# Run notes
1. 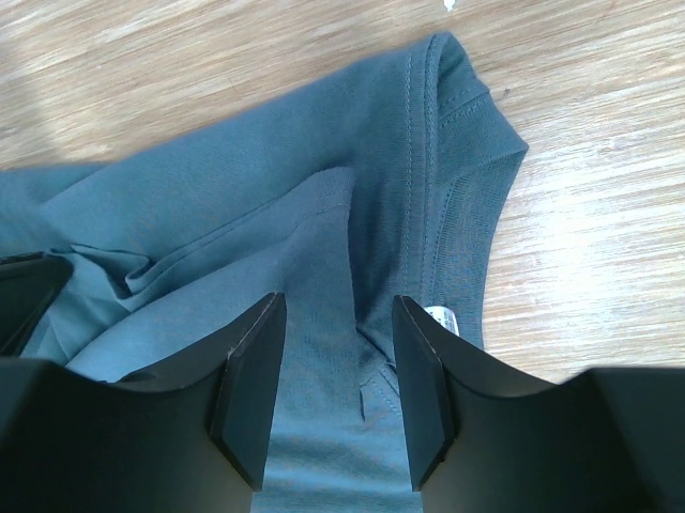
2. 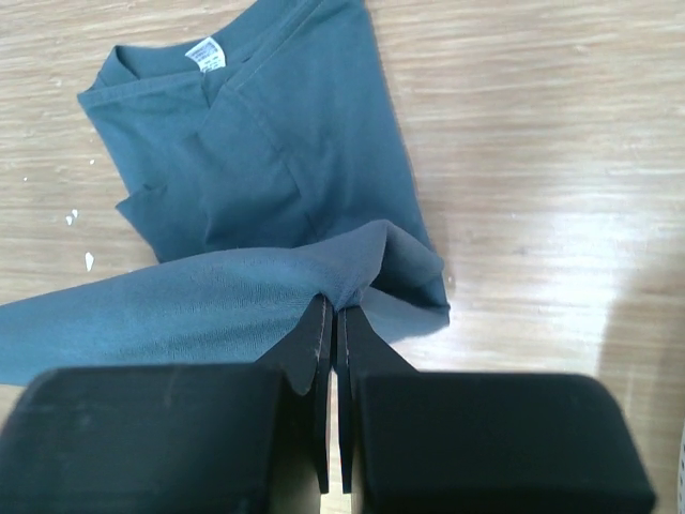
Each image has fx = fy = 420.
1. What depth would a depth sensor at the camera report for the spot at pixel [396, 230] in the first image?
17.0 centimetres.
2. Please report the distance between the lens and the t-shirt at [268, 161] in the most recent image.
30.8 centimetres.
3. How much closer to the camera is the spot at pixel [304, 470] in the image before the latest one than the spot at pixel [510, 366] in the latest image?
7.2 centimetres.
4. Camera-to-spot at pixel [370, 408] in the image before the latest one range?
19.7 centimetres.
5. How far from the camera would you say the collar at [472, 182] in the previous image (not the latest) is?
16.4 centimetres.
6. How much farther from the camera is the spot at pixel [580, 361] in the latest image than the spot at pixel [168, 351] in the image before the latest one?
9.2 centimetres.
